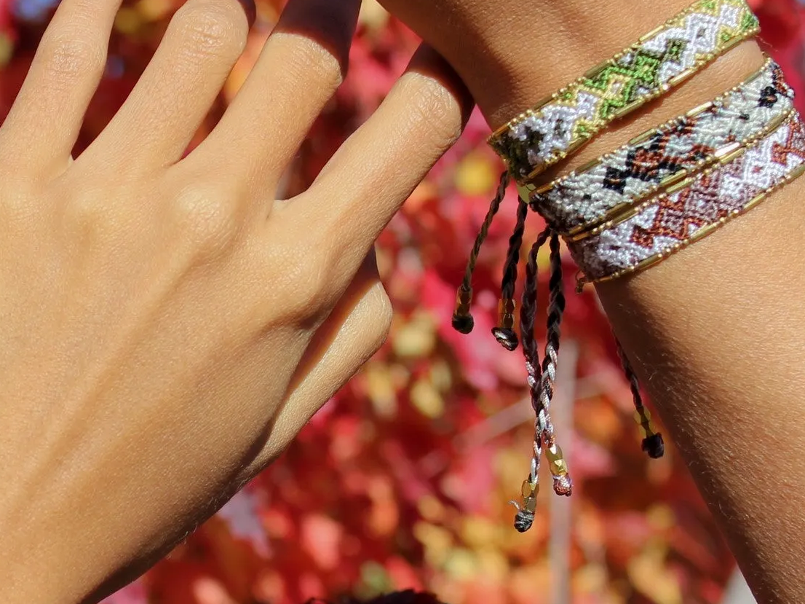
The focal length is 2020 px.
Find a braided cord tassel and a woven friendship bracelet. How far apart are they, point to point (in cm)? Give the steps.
Braided cord tassel: pixel (533, 389), depth ≈ 49.0 cm
Woven friendship bracelet: pixel (624, 82), depth ≈ 42.6 cm
Gap across the image ≈ 6.1 cm
Depth gap = 49.0 - 42.6 = 6.4 cm
Total distance = √(gap across the image² + depth gap²) = √(6.1² + 6.4²) = 8.8 cm
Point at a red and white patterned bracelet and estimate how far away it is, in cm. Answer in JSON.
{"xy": [698, 204], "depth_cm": 41.9}
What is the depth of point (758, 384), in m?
0.414
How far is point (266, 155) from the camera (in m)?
0.438
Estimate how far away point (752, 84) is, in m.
0.432
